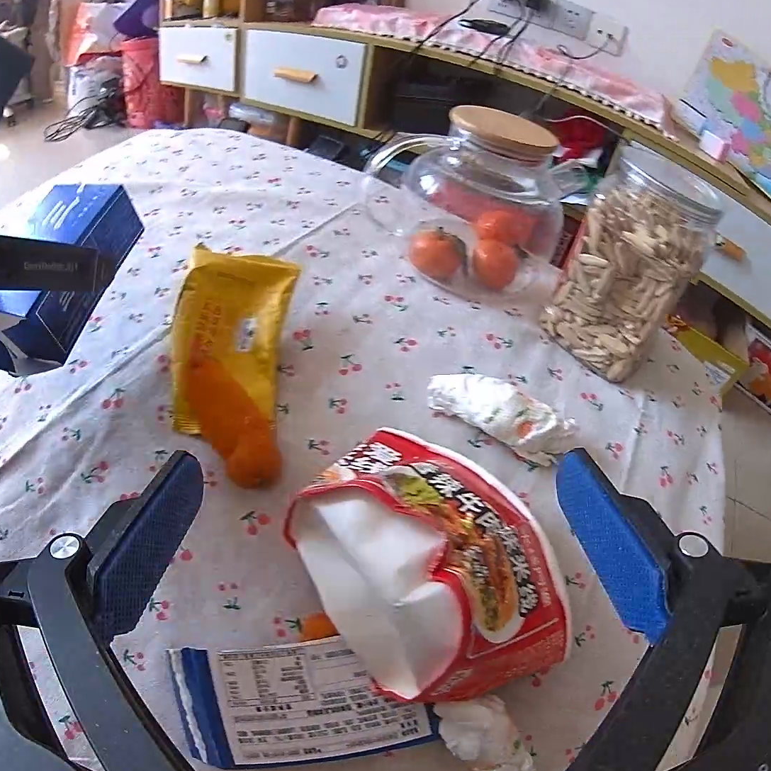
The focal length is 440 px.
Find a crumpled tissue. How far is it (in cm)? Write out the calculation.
Location: (495, 410)
Edges: (490, 437), (516, 386)
Size in pixels = √((516 - 490)² + (437 - 386)²) = 57 px
Physical size ≈ 3.2 cm
Distance = focal length · physical size / size in pixels = 440 · 3.2 / 57 = 24.7 cm
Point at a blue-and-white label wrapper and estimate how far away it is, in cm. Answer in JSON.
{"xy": [276, 694], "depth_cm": 11.9}
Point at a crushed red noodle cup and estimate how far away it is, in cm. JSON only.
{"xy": [453, 567], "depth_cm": 12.7}
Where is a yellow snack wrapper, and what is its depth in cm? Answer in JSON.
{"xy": [234, 332], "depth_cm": 25.8}
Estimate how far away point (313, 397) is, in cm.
25.2
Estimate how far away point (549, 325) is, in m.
0.315
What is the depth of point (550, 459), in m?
0.236
